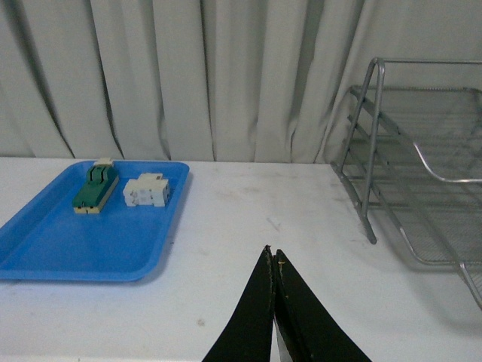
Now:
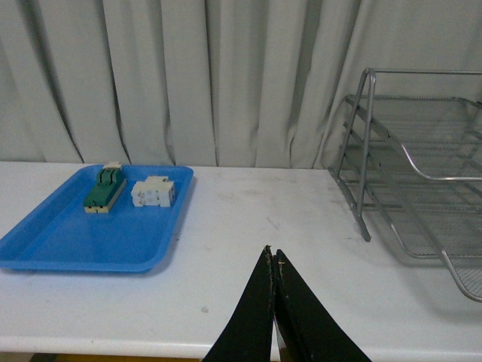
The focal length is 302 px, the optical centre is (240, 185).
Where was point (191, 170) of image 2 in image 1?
[187, 166]
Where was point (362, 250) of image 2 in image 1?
[368, 254]
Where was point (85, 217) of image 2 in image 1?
[74, 219]
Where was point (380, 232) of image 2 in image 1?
[386, 234]
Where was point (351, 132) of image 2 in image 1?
[356, 126]
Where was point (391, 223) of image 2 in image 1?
[400, 226]
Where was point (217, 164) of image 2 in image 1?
[214, 159]
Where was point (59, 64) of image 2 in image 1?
[42, 54]
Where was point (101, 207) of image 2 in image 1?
[91, 208]
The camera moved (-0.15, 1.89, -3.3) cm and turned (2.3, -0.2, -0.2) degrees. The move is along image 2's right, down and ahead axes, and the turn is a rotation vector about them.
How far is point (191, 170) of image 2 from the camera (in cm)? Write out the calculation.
Match in image 1: (187, 166)
Lens distortion: small
Corrected for the turn = (187, 166) rotated by (-2.3, 0.2, 0.2) degrees = (188, 178)
Disparity in y = 178 − 170 = 8 px, too small to triangulate
Depth ≈ 66.8 cm
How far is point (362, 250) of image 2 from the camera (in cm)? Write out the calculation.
Match in image 1: (368, 254)
Lens distortion: small
Corrected for the turn = (368, 254) rotated by (-2.3, 0.2, 0.2) degrees = (370, 267)
Disparity in y = 267 − 250 = 17 px
Pixels from centre = 267 − 185 = 82 px
Depth = (focal length × move down − pixels from centre × move ahead) / disparity = (302 × 1.89 − 82 × (-3.3)) / 17 = (570.78 − (-270.6)) / 17 = 841.38 / 17 = 49.5 cm
